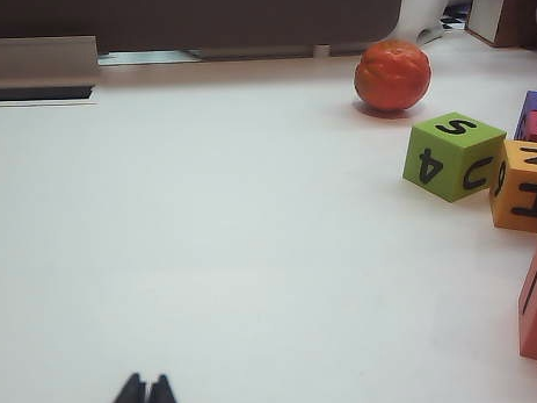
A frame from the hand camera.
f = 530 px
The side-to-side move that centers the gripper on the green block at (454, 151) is 201 millimeters to the right.
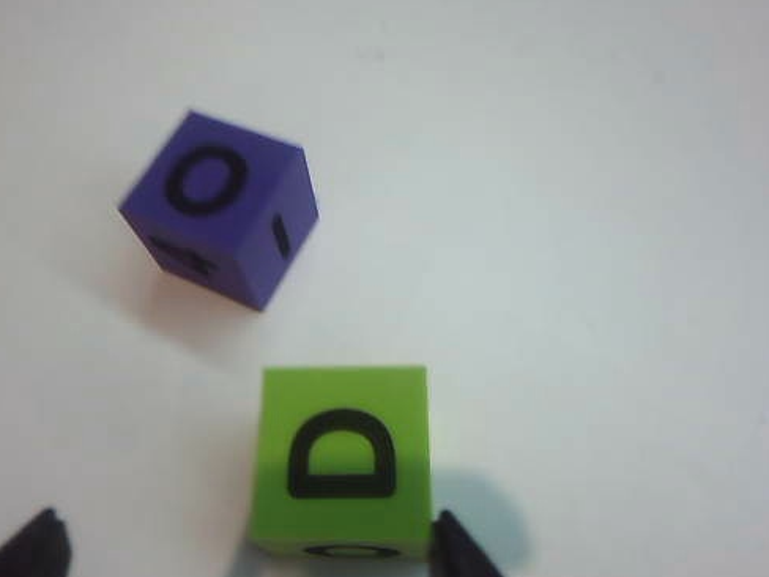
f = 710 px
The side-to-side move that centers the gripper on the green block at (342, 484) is 14 millimeters to the right.
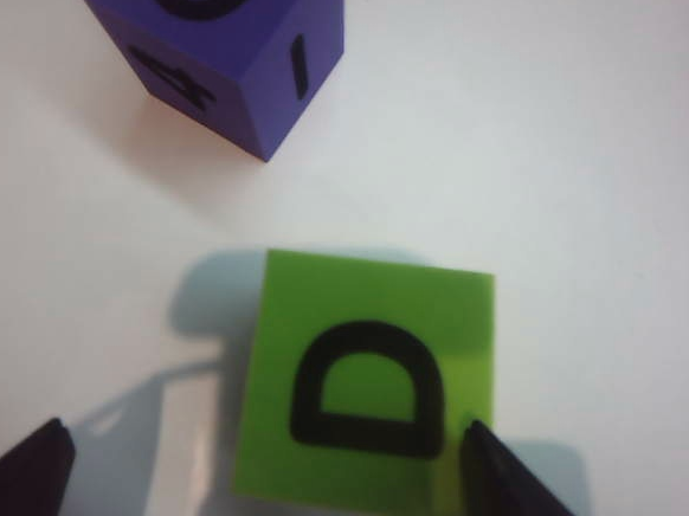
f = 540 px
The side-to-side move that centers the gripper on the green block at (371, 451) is 19 millimeters to the right.
